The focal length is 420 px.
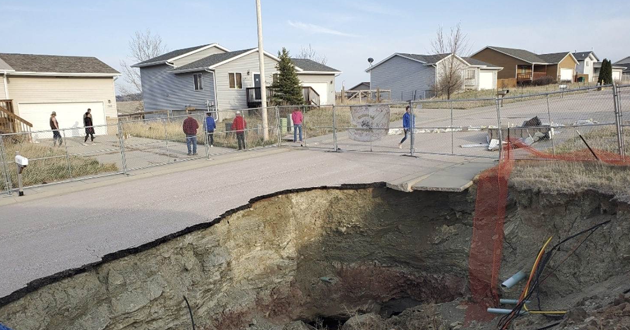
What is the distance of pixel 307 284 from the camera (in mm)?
9491

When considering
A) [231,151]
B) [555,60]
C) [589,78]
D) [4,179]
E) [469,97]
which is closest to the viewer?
[4,179]

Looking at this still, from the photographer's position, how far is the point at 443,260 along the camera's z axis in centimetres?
912

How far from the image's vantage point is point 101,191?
36.0ft

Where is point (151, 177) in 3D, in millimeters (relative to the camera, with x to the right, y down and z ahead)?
(-4850, 370, 12513)

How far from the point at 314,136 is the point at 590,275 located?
1506 cm

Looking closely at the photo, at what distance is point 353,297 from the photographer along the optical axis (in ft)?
31.9

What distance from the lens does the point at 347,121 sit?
24123mm

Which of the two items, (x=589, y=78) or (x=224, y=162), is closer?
(x=224, y=162)

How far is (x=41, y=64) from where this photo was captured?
2426 centimetres

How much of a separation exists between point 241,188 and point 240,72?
22177mm

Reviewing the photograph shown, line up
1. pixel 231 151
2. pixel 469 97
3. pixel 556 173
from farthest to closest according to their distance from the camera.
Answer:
pixel 469 97 > pixel 231 151 > pixel 556 173

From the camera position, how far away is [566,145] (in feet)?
38.0

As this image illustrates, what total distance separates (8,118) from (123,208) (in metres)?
15.9

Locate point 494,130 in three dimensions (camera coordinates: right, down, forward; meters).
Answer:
(6.33, -1.21, 14.76)

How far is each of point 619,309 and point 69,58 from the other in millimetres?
30637

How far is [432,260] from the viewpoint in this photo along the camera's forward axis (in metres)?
9.24

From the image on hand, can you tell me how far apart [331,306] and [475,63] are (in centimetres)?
4402

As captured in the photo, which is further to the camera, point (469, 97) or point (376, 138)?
point (469, 97)

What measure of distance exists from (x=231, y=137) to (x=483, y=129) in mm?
9970

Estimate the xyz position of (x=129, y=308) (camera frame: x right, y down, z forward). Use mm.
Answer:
(-2811, 2169, 6384)

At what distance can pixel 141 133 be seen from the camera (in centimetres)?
2245

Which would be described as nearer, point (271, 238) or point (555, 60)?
point (271, 238)
